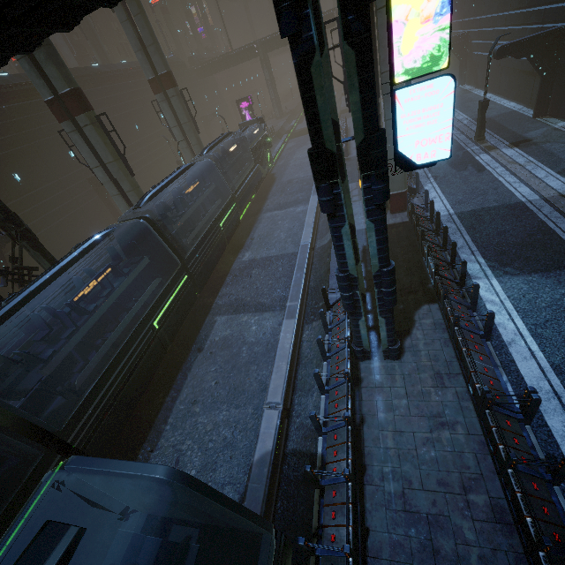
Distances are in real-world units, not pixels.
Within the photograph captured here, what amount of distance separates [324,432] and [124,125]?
4118cm

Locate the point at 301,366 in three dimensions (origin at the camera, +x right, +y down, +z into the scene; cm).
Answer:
(74, 327, 1095)

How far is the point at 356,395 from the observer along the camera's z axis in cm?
842

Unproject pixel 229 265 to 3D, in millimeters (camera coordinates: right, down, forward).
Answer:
(-3504, -1148, 18844)

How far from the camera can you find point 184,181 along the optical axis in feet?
121

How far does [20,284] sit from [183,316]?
6.69m

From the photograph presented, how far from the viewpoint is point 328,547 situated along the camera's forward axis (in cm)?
518

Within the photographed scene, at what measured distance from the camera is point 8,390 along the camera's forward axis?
328 inches

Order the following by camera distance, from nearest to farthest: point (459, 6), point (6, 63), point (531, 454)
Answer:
point (531, 454), point (6, 63), point (459, 6)

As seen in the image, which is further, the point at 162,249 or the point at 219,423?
the point at 162,249

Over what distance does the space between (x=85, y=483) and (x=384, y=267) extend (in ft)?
35.3

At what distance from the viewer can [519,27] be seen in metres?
21.6

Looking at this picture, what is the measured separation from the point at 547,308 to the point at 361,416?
6737mm

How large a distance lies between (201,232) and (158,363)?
8054mm

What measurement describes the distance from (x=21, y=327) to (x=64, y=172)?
22.3 metres

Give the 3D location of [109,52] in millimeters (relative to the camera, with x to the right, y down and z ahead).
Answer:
(-28208, -37396, 45938)

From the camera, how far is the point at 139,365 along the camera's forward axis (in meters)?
10.8

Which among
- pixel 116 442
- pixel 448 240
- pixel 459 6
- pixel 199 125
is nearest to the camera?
pixel 116 442

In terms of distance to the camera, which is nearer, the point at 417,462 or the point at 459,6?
the point at 417,462

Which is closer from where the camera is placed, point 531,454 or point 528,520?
point 528,520

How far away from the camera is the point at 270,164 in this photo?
30.6 meters

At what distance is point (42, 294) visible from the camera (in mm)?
10094

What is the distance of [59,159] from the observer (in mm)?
26688
